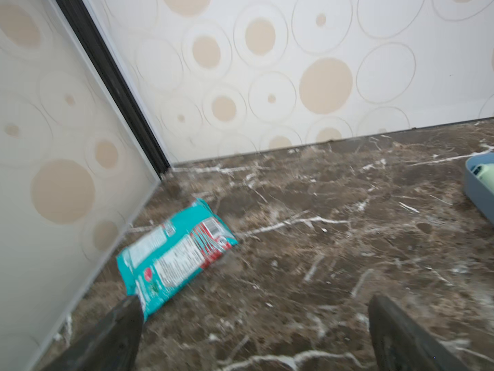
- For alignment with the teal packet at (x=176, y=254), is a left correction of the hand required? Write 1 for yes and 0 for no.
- 1
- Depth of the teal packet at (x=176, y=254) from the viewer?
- 32.5 centimeters
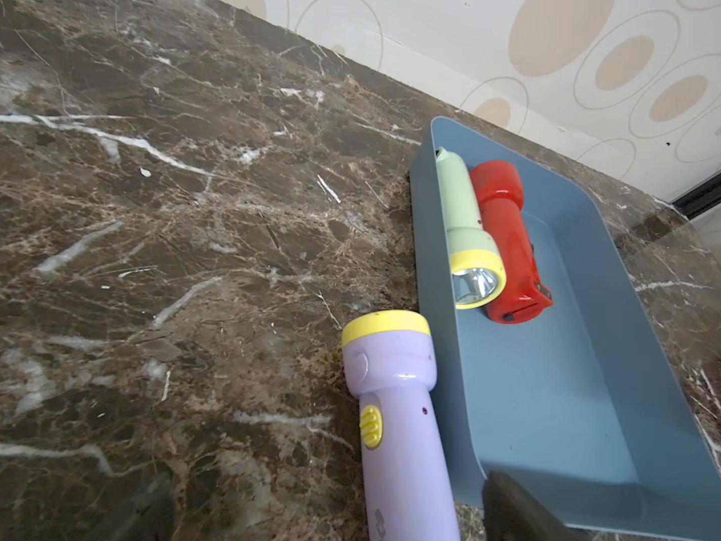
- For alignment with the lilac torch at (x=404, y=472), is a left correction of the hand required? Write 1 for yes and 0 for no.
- 0
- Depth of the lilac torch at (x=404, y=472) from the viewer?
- 13.7 centimeters
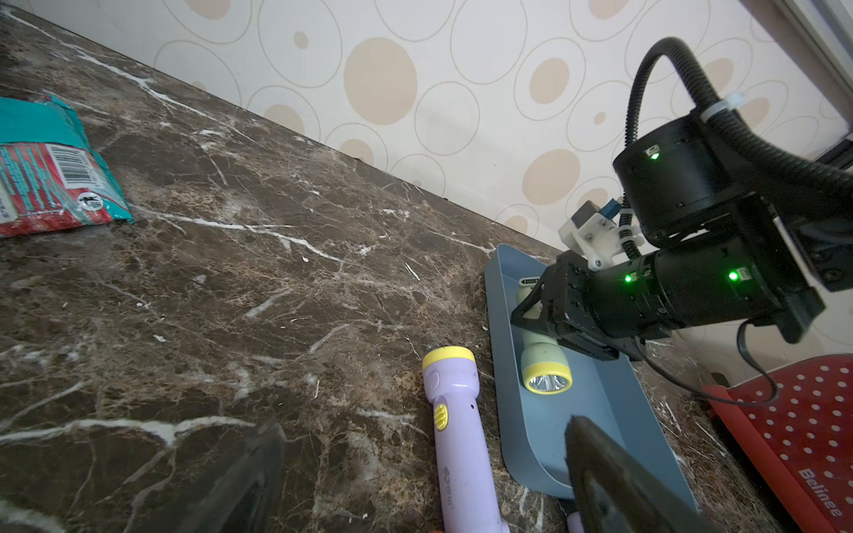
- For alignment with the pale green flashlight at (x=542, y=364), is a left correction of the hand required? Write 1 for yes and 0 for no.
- 0
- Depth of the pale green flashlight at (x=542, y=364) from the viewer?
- 29.1 centimeters
